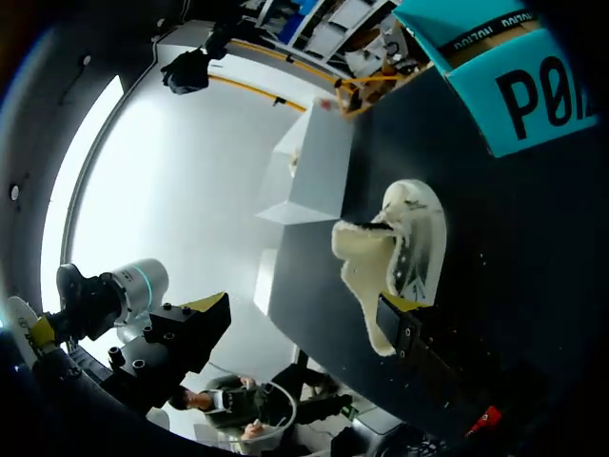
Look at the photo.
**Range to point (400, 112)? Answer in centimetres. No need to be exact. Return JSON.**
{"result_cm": 36}

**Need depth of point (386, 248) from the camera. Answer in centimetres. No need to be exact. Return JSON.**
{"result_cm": 26}

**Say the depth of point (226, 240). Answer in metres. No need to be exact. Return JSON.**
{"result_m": 1.55}

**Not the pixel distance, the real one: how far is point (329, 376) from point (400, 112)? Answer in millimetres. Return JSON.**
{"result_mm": 1813}

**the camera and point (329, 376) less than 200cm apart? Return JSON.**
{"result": true}

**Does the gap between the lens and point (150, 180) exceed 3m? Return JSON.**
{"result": false}

